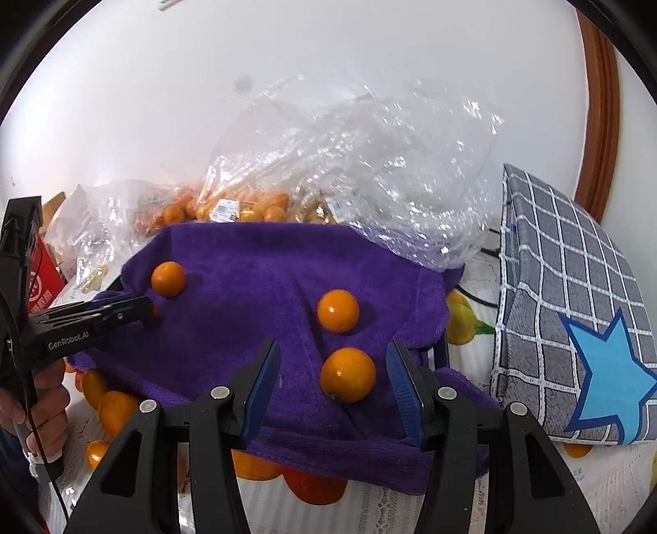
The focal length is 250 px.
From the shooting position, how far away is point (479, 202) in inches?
8.27

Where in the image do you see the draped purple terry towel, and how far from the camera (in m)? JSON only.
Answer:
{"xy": [255, 263], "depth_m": 0.269}

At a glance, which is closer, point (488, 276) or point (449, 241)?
point (449, 241)

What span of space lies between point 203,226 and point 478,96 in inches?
17.93

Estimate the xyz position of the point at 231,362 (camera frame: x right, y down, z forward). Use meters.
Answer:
(-0.078, 0.063, 0.174)

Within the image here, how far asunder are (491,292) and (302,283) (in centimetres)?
19.2

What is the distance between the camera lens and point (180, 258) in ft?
0.922

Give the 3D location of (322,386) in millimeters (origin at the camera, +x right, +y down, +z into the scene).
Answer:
(-7, 65, 144)

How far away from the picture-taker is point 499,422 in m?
0.060

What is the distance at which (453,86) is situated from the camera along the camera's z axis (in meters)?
0.274

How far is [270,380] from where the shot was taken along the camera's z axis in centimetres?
9.4

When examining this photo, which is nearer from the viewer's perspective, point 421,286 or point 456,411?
point 456,411

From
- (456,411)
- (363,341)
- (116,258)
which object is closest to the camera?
(456,411)

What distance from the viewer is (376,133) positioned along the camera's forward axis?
0.245m

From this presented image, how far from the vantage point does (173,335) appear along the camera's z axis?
192 mm

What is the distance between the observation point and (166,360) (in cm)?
17.2

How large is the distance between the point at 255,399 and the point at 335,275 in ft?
0.580

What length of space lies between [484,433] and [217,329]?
0.204 meters
